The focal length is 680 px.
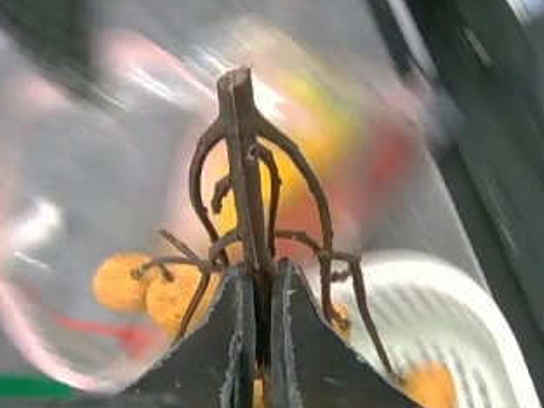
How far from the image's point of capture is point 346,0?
62.3cm

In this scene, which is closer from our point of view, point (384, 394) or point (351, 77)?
point (384, 394)

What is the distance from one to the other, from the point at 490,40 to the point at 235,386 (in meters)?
0.507

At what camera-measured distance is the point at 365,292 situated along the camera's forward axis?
1.385ft

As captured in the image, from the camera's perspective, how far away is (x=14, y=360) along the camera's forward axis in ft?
2.219

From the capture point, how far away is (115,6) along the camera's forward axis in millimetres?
781

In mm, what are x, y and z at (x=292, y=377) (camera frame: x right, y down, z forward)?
(3, 22, 86)

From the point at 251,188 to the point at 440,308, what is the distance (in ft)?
1.052

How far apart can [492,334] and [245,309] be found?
300 mm

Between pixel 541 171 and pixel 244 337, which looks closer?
pixel 244 337

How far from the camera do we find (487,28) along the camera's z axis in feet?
1.771

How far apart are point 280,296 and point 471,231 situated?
0.406 m

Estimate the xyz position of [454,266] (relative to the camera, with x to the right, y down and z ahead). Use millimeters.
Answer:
(133, 45, 496)

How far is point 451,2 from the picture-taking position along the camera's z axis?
55.8 centimetres

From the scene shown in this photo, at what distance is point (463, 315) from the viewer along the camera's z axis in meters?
0.409

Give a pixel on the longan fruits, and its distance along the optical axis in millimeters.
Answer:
(126, 282), 211 millimeters

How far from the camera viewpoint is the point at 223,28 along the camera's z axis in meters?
0.686

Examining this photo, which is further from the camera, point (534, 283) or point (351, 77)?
point (351, 77)
